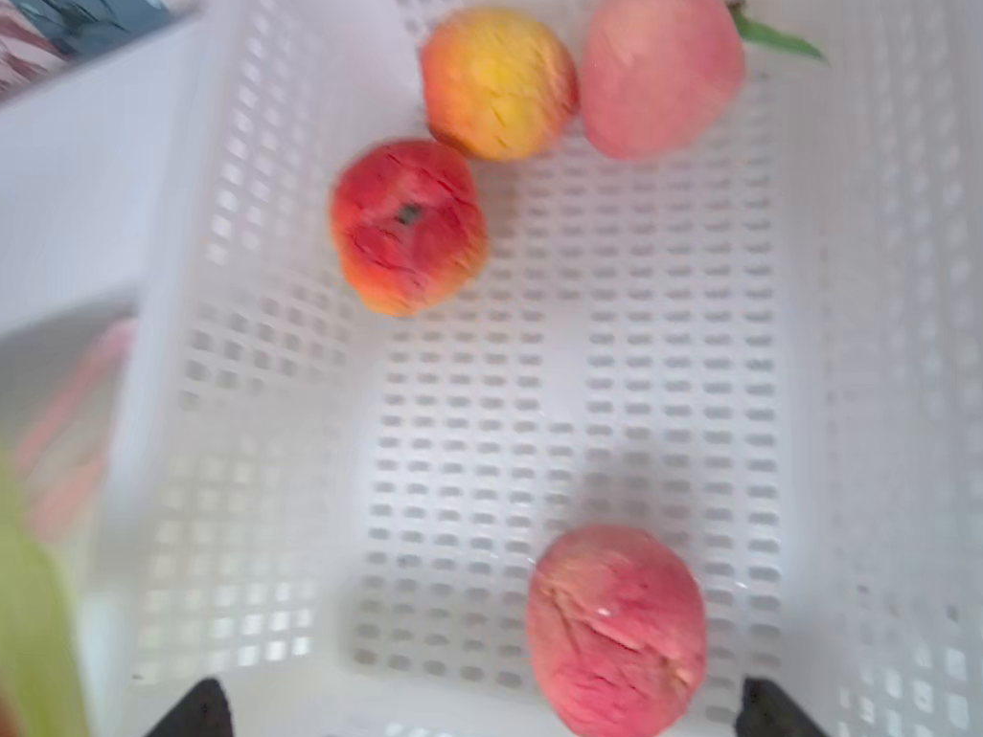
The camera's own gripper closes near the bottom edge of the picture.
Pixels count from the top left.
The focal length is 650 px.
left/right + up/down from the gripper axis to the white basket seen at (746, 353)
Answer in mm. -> right: 108 millimeters and down: 33 millimeters
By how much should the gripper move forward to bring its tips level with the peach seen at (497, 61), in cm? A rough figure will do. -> approx. 21 centimeters
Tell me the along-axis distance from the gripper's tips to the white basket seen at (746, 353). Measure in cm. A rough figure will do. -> approx. 17 centimeters
